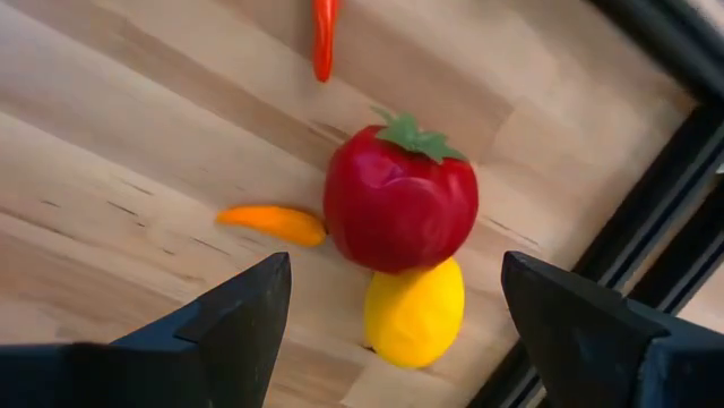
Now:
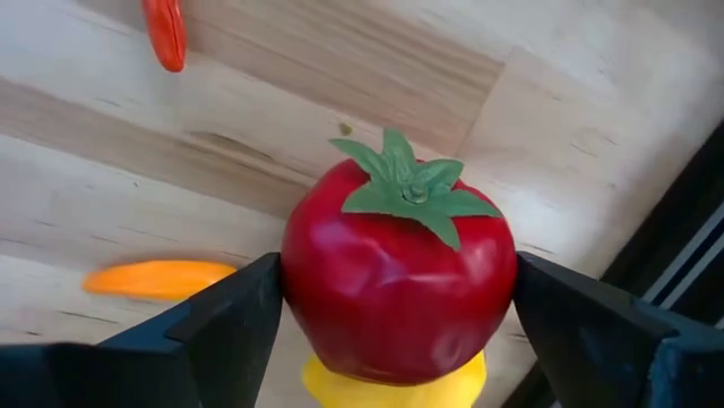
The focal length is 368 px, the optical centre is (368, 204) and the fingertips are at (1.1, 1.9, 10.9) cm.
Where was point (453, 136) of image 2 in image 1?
[478, 148]
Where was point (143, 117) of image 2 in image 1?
[291, 109]
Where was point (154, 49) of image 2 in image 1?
[313, 67]
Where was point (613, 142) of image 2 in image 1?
[583, 166]
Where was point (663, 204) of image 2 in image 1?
[615, 217]
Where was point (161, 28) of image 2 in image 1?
[321, 54]
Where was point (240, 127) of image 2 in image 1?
[346, 123]
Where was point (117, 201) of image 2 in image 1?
[257, 162]
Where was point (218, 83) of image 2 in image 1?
[341, 94]
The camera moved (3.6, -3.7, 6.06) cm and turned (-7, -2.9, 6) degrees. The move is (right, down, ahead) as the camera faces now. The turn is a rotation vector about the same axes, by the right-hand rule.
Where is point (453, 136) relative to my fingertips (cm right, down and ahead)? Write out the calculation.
Same point in image 1: (478, 148)
Lens distortion: small
With the camera's turn undone = (478, 148) rotated by (7, 2.9, -6) degrees = (493, 87)
Parallax in y = 87 - 136 = -49 px
Pixels from centre = 87 - 204 = -117 px
Depth = (focal length * move down - pixels from centre * move ahead) / parallax = (368 * (-3.7) - (-117) * 6.06) / (-49) = (-1361.6 - (-709.02)) / (-49) = -652.58 / (-49) = 13.3 cm
Right of the camera = (x - centre x) * depth / focal length = (453 - 368) * 13.3 / 368 = 3.1 cm
Down from the camera = (y - centre y) * depth / focal length = (136 - 204) * 13.3 / 368 = -2.5 cm
Offset = (right, down, depth) - fingertips = (3.1, -2.5, 13.3) - (1.1, 1.9, 10.9) = (2.0, -4.4, 2.4) cm
Would closing now pinch that exact spot? no
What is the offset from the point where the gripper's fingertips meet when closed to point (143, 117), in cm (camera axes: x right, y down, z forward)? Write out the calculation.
Same point in image 1: (291, 109)
Lens distortion: small
With the camera's turn undone = (291, 109) rotated by (7, 2.9, -6) degrees = (296, 69)
Parallax in x = 296 - 143 = 153 px
Pixels from centre = 296 - 368 = -72 px
Depth = (focal length * move right - pixels from centre * move ahead) / parallax = (368 * 3.6 - (-72) * 6.06) / 153 = (1324.8 - (-436.32)) / 153 = 1761.12 / 153 = 11.5 cm
Right of the camera = (x - centre x) * depth / focal length = (143 - 368) * 11.5 / 368 = -7.0 cm
Down from the camera = (y - centre y) * depth / focal length = (117 - 204) * 11.5 / 368 = -2.7 cm
Offset = (right, down, depth) - fingertips = (-7.0, -2.7, 11.5) - (1.1, 1.9, 10.9) = (-8.1, -4.6, 0.6) cm
Would closing now pinch that exact spot? no
